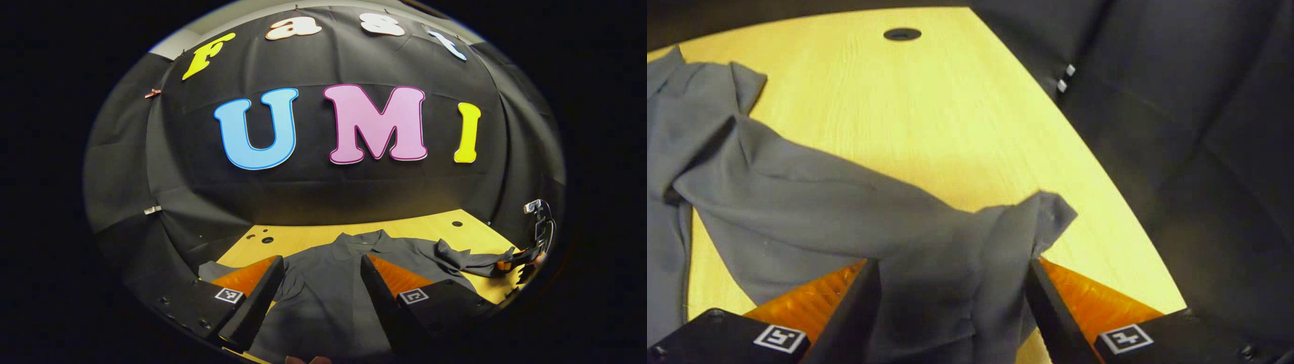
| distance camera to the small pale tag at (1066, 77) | 56.4 cm. |
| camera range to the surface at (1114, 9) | 40.4 cm. |
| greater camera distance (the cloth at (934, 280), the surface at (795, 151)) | The surface at (795, 151). |
